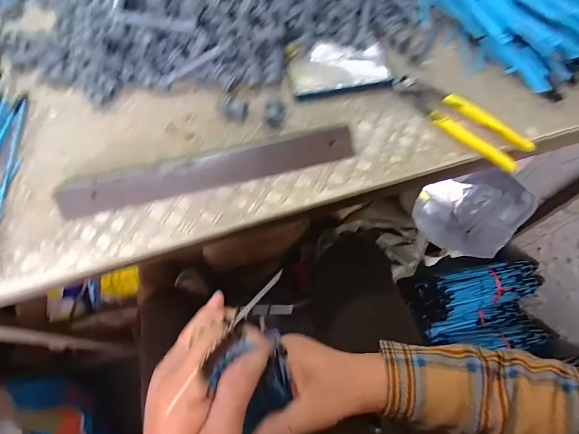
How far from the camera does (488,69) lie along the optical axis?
0.43 m

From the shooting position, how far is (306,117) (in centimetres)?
40.6

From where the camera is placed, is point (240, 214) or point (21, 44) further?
point (21, 44)

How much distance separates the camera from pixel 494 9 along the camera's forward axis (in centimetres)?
41.1

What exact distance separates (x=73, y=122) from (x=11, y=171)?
3.46 inches

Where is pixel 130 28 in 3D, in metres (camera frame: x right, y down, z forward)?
(-0.191, -0.226, 0.404)

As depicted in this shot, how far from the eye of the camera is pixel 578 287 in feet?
2.68

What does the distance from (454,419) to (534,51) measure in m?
0.41

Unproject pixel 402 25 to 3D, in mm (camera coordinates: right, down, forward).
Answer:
(151, -256, 448)

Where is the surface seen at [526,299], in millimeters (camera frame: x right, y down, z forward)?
(722, 251, 1025)

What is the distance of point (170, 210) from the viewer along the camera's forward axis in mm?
358

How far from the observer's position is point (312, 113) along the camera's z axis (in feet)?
1.34

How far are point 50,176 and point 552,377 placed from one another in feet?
1.70

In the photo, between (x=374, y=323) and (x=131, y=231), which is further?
(x=374, y=323)

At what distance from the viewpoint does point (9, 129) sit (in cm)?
39.5

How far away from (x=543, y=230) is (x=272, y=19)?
87.5 centimetres

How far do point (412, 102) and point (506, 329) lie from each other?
0.81 metres

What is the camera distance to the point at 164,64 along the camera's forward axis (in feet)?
1.38

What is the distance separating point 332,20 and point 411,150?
0.20 metres

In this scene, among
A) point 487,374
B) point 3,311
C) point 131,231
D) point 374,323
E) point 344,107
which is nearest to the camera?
point 487,374

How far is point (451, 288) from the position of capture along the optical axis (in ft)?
2.82

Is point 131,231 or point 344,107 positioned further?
point 344,107

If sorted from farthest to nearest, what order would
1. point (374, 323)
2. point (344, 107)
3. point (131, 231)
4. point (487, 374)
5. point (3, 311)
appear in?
1. point (3, 311)
2. point (374, 323)
3. point (344, 107)
4. point (131, 231)
5. point (487, 374)
